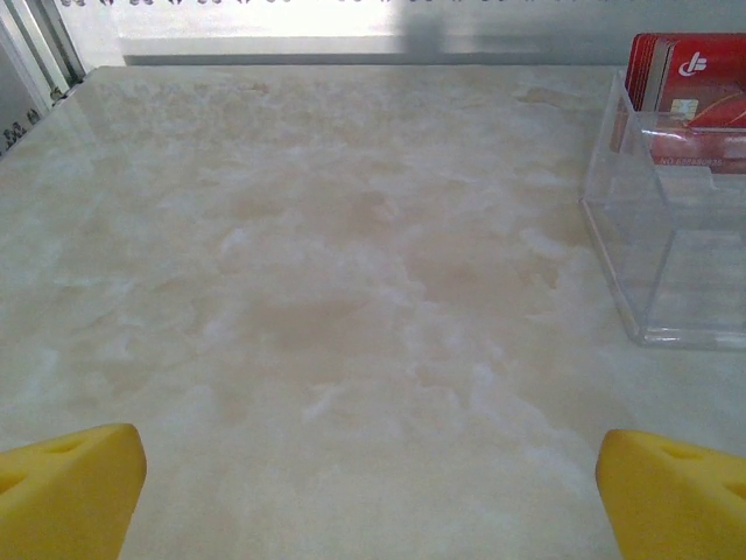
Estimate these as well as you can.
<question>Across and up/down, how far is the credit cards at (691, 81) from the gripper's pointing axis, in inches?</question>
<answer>You'd move 5.5 in to the right and 2.5 in up.</answer>
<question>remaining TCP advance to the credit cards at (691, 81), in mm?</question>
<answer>The credit cards at (691, 81) is 147 mm ahead.</answer>
